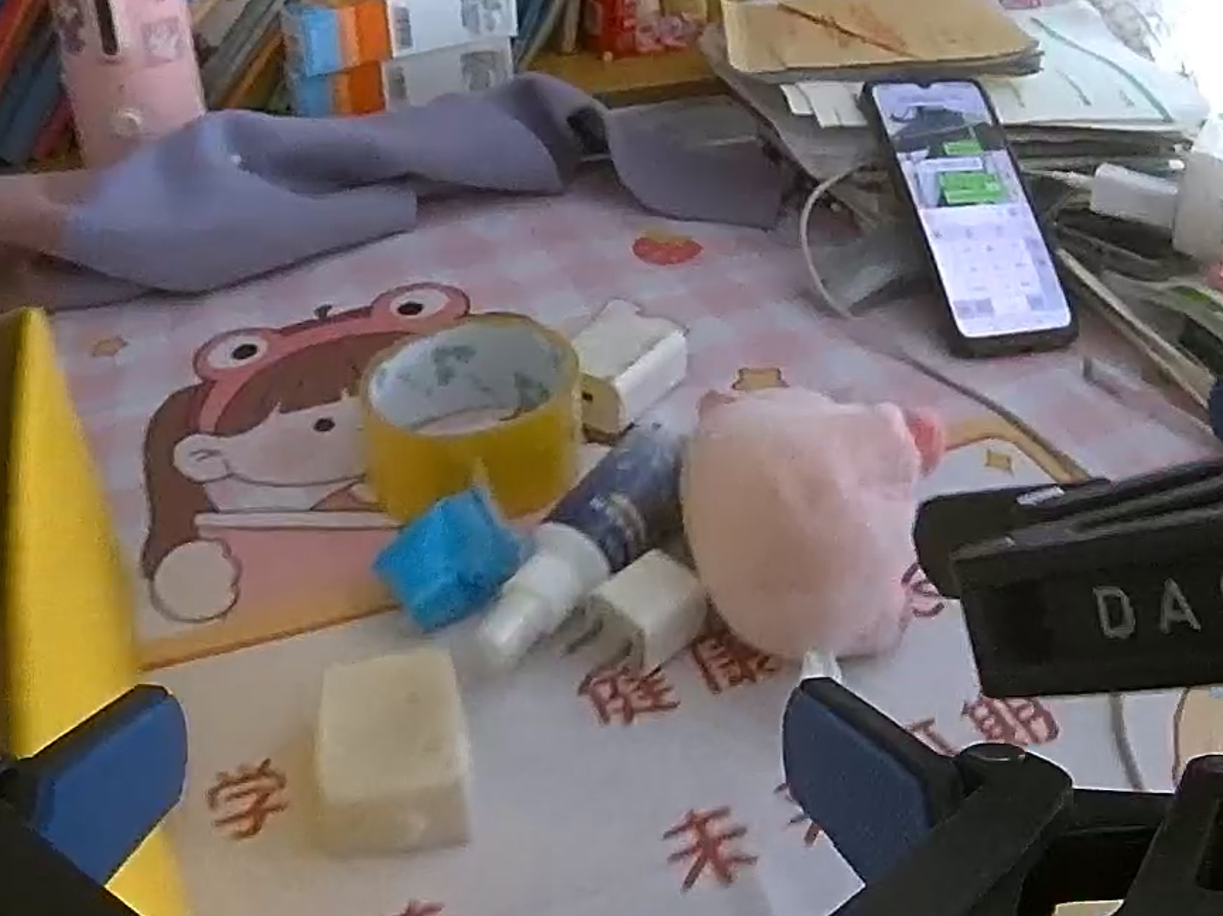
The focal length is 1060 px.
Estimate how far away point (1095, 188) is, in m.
0.460
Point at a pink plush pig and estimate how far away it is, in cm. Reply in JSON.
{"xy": [798, 513], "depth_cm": 29.0}
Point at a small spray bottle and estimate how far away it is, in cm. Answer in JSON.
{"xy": [600, 527], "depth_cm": 33.9}
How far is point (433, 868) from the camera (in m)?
0.275
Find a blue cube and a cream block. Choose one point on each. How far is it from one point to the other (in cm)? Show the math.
Blue cube: pixel (451, 556), depth ≈ 34.9 cm
Cream block: pixel (390, 749), depth ≈ 27.8 cm
Gap in the image plane ≈ 4.8 cm
Depth gap = 34.9 − 27.8 = 7.1 cm
Straight-line distance = √(gap in the image plane² + depth gap²) = √(4.8² + 7.1²) = 8.6 cm
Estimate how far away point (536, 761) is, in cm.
30.3
